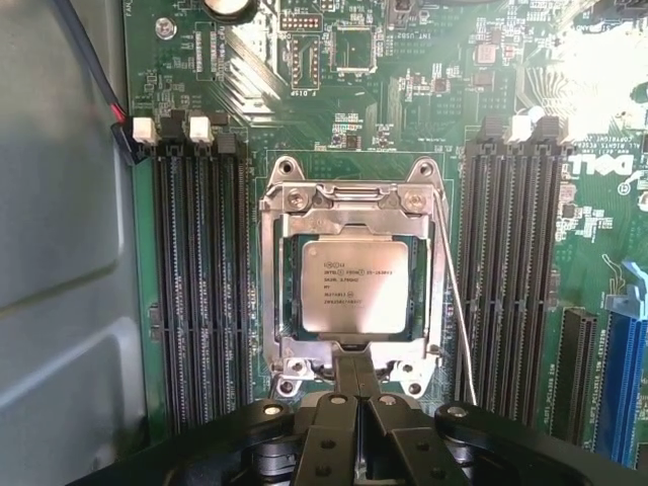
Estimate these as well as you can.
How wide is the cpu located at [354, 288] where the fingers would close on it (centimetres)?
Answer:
4.3 cm
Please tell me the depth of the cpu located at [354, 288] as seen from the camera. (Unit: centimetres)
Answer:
15.8 cm
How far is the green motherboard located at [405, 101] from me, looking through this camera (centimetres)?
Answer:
15.6 cm
